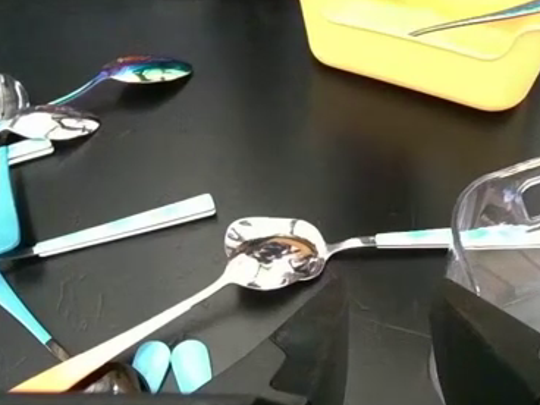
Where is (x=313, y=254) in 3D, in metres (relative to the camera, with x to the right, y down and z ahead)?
(0.025, 0.029, 0.264)

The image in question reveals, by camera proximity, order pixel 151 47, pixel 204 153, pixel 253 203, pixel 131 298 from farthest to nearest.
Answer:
pixel 151 47 → pixel 204 153 → pixel 253 203 → pixel 131 298

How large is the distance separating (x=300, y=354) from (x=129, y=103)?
34.0cm

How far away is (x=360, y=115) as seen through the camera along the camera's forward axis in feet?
1.16

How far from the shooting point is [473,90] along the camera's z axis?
13.08 inches

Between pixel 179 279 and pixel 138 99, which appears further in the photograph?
pixel 138 99

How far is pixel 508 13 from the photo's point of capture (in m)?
0.37

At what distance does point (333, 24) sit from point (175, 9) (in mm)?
177

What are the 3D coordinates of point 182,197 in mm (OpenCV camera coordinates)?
(-53, -3, 309)

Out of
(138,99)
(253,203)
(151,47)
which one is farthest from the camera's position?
(151,47)

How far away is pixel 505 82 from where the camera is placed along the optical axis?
1.047 ft

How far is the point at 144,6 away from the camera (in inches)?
18.49

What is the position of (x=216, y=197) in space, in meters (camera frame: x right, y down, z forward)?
(-0.032, -0.003, 0.307)

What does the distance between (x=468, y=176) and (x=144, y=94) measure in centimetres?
24.8

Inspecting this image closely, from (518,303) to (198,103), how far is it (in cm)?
26.2

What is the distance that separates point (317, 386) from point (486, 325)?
3.3 cm

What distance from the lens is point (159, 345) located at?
24.0 centimetres

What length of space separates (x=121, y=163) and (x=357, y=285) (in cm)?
17.9

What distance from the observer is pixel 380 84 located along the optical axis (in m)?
0.38

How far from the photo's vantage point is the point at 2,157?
0.33 metres

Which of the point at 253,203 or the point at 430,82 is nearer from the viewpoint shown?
the point at 253,203

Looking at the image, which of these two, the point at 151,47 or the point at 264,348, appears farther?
the point at 151,47

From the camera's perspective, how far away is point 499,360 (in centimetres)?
6.3
